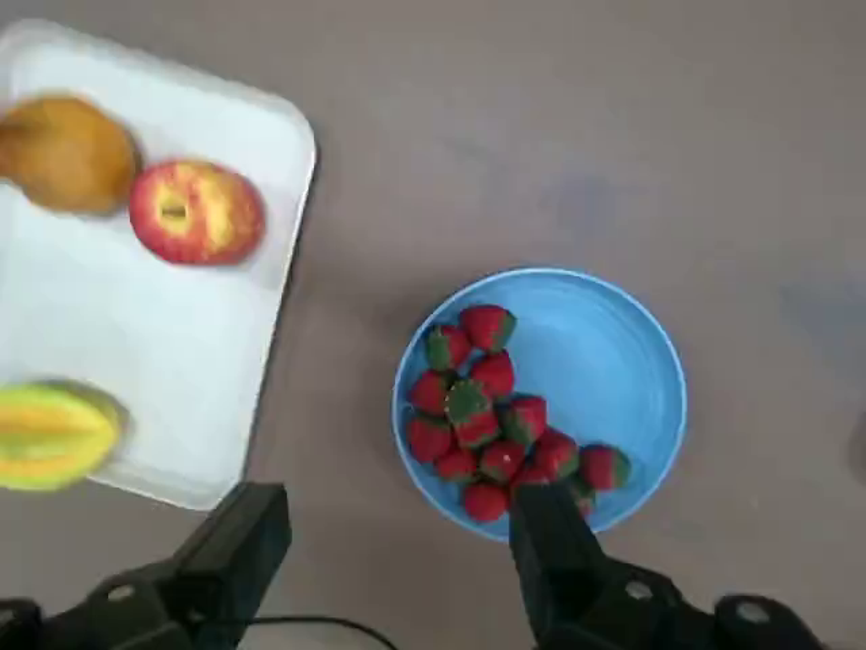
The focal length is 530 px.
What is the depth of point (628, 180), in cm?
34.8
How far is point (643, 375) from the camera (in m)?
0.365
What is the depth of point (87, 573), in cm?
42.9
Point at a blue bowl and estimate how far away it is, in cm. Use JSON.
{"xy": [587, 348], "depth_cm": 36.7}
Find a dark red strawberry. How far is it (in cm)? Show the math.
Location: (489, 324)
Edge pixels: (461, 313), (509, 337)
Size in the image = √((509 − 461)² + (337 − 313)²) = 54 px
Real size ≈ 3.6 cm
Depth = focal length × real size / size in the image = 530 × 3.6 / 54 = 35.3 cm
